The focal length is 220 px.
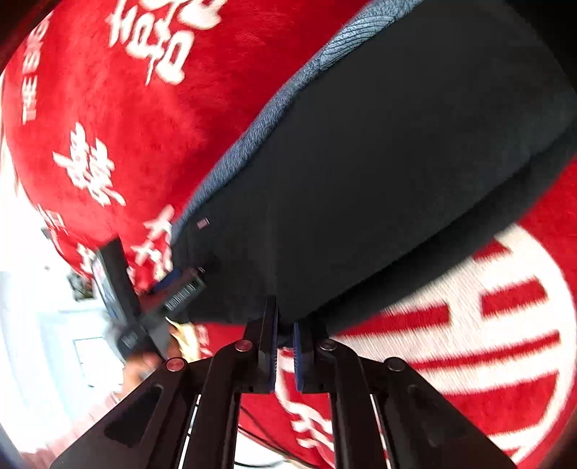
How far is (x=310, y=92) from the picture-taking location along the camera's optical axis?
11.3 centimetres

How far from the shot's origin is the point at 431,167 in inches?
3.04

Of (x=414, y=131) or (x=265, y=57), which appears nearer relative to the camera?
(x=414, y=131)

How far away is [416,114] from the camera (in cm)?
7.8

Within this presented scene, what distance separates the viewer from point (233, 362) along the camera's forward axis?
6.7cm

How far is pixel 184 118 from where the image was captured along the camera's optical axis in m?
0.207

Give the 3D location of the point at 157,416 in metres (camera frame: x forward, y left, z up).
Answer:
(0.041, 0.035, -0.047)

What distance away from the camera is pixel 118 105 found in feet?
0.570

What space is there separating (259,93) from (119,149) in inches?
8.26

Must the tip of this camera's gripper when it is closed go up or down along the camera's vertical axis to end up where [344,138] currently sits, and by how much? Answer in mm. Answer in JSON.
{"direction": "up", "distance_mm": 94}

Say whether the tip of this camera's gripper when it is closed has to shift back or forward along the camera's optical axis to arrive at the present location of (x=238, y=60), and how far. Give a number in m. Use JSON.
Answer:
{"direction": "forward", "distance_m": 0.024}

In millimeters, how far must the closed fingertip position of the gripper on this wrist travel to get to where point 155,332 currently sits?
132

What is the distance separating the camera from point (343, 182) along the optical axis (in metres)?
0.111

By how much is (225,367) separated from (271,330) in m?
0.031

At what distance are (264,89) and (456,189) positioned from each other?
213 millimetres

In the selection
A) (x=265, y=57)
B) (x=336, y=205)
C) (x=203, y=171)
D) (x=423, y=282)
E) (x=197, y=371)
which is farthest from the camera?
(x=203, y=171)

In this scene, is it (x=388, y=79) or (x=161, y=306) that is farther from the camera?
(x=161, y=306)

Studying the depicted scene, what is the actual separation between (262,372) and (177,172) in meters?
0.312

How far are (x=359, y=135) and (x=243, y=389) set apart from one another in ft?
0.411

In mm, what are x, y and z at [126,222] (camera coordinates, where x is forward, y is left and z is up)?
(408, 352, 51)

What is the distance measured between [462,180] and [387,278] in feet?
0.193

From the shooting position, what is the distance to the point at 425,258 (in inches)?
3.41

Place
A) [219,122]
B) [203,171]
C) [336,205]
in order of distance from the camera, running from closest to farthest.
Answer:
1. [336,205]
2. [219,122]
3. [203,171]

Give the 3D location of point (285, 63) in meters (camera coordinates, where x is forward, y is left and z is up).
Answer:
(0.167, -0.001, 0.180)

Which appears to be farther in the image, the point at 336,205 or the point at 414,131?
the point at 336,205

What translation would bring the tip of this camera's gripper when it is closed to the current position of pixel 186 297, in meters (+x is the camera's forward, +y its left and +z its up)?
(0.061, 0.091, -0.012)

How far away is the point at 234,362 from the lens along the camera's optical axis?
68 millimetres
